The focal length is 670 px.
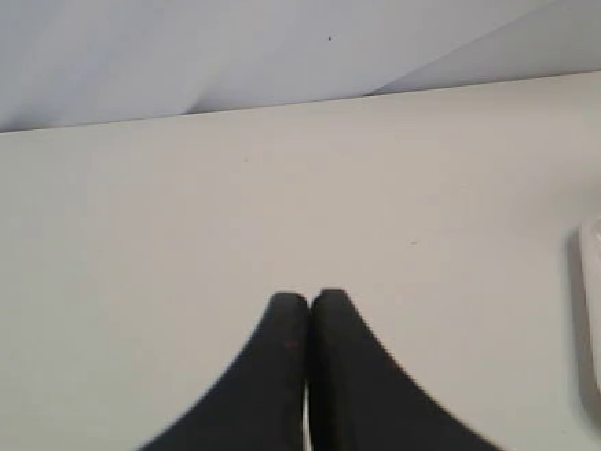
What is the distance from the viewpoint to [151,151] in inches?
25.75

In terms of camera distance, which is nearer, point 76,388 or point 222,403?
point 222,403

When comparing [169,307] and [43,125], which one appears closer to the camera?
[169,307]

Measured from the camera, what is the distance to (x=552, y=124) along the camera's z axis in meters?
0.610

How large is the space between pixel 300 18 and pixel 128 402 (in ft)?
1.369

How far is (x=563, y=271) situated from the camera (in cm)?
43.6

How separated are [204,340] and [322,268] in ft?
0.315

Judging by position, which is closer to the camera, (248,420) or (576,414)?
(248,420)

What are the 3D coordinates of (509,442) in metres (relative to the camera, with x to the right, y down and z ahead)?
(0.101, 0.104, 0.334)

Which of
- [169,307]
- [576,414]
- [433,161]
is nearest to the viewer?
[576,414]

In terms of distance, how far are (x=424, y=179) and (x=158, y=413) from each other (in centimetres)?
28.7

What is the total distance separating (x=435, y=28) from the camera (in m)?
0.664

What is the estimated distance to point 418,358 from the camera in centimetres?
38.6

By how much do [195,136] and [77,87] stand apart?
0.471 feet

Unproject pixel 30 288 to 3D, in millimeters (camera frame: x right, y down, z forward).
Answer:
(-191, 44, 487)

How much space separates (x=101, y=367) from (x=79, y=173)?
0.272 metres

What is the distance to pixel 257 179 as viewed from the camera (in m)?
0.585

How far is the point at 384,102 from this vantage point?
0.691 metres

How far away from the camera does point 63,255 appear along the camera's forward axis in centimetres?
51.8

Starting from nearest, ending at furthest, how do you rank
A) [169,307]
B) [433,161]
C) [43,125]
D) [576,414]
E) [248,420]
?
[248,420] → [576,414] → [169,307] → [433,161] → [43,125]

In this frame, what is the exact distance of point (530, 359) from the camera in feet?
1.236

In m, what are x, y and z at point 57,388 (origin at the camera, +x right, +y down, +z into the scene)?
(-0.141, 0.094, 0.401)

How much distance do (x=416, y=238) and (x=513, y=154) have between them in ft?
0.481
